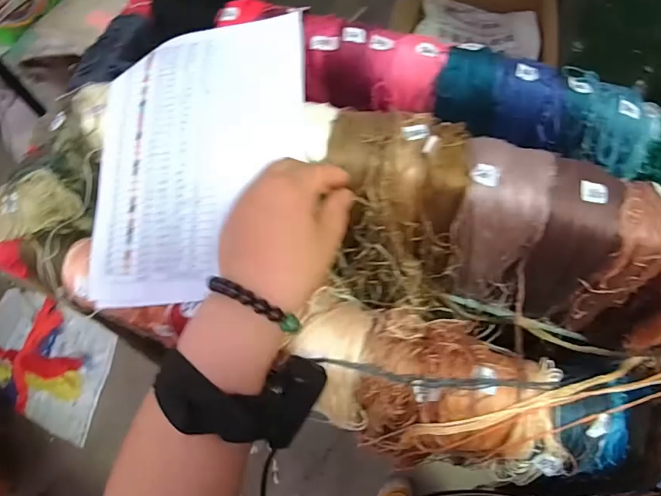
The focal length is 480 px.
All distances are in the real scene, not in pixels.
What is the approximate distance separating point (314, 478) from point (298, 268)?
3.872ft

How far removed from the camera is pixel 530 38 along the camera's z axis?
1.49m

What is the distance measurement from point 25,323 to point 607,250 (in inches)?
75.64

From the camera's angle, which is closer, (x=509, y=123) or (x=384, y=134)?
(x=384, y=134)

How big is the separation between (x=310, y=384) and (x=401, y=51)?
0.41 metres

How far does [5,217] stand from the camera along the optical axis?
1.427ft

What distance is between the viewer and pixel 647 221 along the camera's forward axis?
36.3 cm

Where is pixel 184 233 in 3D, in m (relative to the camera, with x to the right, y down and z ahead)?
(-0.133, -0.014, 0.419)

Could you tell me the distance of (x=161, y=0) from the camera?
0.58m

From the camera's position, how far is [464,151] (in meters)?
0.41

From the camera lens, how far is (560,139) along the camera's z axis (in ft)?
1.77

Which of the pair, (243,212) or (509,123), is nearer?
(243,212)

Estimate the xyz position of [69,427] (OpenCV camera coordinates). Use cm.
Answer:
(-93.6, 62.7, 142.7)

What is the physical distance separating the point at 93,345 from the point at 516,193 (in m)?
1.60

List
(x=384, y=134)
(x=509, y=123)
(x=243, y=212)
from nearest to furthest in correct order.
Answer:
(x=243, y=212)
(x=384, y=134)
(x=509, y=123)

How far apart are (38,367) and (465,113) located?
1.71 metres

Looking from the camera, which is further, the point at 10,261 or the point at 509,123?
the point at 509,123

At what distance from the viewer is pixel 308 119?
1.426 ft

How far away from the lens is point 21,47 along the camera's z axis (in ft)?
4.18

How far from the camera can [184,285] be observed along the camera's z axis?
0.41 metres

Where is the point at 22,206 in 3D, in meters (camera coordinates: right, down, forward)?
(-0.336, -0.049, 0.440)

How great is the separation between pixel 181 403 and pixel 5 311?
6.009ft

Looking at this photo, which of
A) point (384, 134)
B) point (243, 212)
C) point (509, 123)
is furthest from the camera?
point (509, 123)
